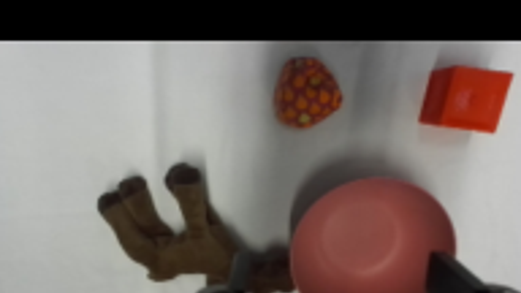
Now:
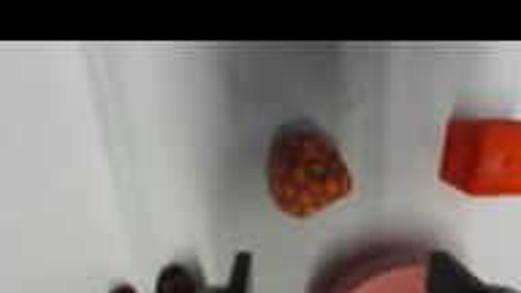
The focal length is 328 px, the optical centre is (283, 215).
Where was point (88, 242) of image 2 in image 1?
[115, 131]
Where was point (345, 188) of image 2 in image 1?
[336, 102]
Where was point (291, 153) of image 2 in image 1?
[295, 67]
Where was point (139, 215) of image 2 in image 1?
[162, 113]
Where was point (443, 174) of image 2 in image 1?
[423, 117]
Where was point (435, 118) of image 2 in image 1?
[420, 66]
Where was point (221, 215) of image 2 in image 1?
[229, 124]
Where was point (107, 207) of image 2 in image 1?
[136, 102]
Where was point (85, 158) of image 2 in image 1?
[126, 55]
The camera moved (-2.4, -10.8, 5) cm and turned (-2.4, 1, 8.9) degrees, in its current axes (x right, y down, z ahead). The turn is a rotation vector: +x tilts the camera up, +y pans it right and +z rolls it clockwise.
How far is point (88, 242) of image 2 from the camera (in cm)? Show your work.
Same point in image 1: (115, 131)
Lens distortion: small
Without the rotation = (115, 131) rotated by (2.4, -1, -8.9) degrees = (94, 144)
Parallax in y = 144 - 242 = -98 px
Pixels from centre = 144 - 215 = -71 px
Depth = (focal length * move down - pixels from centre * move ahead) / parallax = (328 * (-10.8) - (-71) * 5) / (-98) = (-3542.4 - (-355)) / (-98) = -3187.4 / (-98) = 32.5 cm
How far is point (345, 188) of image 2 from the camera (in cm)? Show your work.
Same point in image 1: (336, 102)
Lens distortion: small
Without the rotation = (336, 102) rotated by (2.4, -1, -8.9) degrees = (312, 80)
Parallax in y = 80 - 188 = -108 px
Pixels from centre = 80 - 215 = -135 px
Depth = (focal length * move down - pixels from centre * move ahead) / parallax = (328 * (-10.8) - (-135) * 5) / (-108) = (-3542.4 - (-675)) / (-108) = -2867.4 / (-108) = 26.6 cm
